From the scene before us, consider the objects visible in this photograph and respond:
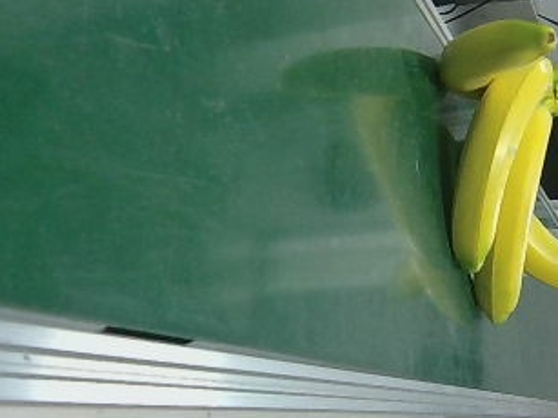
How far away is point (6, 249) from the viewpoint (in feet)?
0.635

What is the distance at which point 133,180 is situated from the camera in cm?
23.9

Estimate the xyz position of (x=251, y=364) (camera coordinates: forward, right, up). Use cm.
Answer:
(29.6, -0.9, -5.5)

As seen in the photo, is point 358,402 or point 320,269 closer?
point 320,269

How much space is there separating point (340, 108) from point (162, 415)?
1.025 feet

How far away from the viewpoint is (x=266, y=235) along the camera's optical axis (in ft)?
1.031

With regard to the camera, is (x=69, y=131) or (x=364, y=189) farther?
(x=364, y=189)

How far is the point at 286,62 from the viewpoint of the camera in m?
0.346

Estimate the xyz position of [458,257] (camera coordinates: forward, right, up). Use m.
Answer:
(0.602, 0.131, -0.035)

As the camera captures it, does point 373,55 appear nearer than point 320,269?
No

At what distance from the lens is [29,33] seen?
0.672ft

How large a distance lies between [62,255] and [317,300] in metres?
0.163

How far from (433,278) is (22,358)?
0.377 metres

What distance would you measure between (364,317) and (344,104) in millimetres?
105

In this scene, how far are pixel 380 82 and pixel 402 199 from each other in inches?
2.75

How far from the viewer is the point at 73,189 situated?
21.5 cm

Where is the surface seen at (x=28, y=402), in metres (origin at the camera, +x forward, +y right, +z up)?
(0.200, -0.058, -0.045)

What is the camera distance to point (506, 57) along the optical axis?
58.0cm

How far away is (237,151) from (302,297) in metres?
0.076

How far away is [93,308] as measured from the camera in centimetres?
22.0

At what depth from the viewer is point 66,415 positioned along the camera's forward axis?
0.521m

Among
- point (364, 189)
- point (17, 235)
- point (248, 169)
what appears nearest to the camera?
point (17, 235)

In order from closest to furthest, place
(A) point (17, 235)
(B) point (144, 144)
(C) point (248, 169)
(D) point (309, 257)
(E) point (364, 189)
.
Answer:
1. (A) point (17, 235)
2. (B) point (144, 144)
3. (C) point (248, 169)
4. (D) point (309, 257)
5. (E) point (364, 189)
